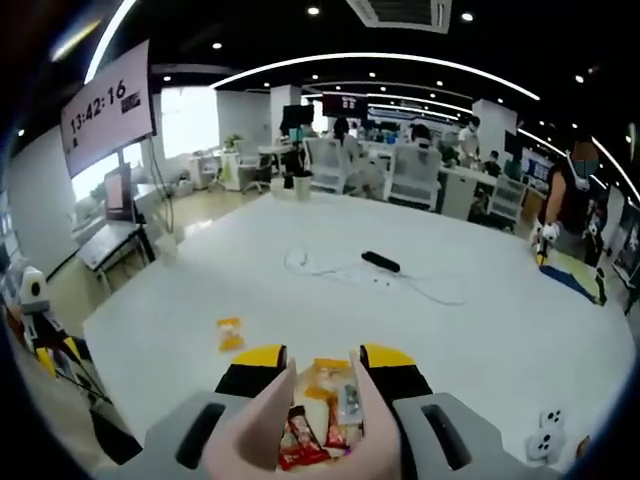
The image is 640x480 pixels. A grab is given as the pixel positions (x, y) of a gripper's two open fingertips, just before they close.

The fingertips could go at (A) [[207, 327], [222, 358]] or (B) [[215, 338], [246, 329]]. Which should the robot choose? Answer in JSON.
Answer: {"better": "B", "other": "misses"}

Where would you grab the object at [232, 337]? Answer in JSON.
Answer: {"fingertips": [[217, 336], [244, 330]]}

